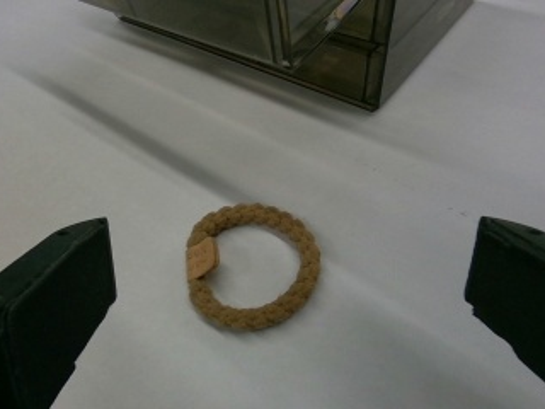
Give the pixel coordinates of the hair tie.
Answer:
(254,264)

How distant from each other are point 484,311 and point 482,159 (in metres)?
0.107

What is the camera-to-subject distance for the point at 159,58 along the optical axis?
0.257 metres

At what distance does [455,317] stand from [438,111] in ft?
0.359

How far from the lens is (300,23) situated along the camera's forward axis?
0.110 metres

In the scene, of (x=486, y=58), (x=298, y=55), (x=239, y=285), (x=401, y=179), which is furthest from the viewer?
(x=486, y=58)

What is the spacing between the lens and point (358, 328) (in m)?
0.133

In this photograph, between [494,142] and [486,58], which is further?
[486,58]

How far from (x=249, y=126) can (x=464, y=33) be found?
148 mm

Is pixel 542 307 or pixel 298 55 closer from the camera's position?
pixel 542 307

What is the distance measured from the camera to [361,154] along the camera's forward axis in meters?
0.183

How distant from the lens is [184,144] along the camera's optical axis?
0.201m

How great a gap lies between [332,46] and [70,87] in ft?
0.595

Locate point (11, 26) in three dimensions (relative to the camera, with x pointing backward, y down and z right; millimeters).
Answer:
(-320, -161, -236)

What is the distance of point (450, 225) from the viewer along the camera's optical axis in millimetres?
154

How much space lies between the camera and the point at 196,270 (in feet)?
0.471

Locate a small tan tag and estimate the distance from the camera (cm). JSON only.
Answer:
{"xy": [201, 258], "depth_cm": 14.5}

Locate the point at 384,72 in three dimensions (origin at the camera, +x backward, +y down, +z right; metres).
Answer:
(-0.177, -0.062, 0.052)

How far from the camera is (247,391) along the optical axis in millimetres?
124
